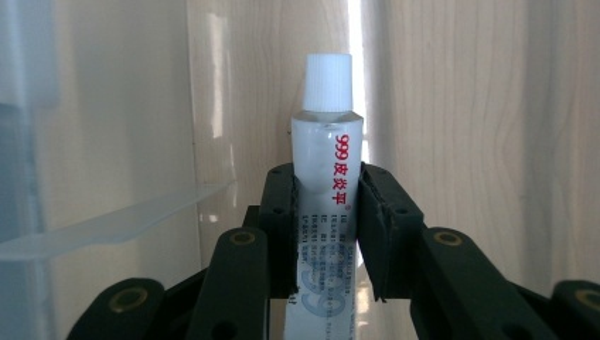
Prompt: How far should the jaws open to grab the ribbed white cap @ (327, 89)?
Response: 0.013 metres

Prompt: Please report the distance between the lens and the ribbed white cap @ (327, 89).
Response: 0.089 metres

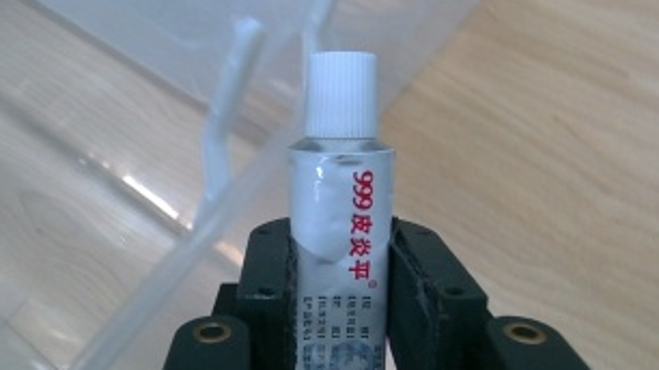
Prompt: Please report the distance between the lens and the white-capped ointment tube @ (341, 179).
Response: 0.087 metres

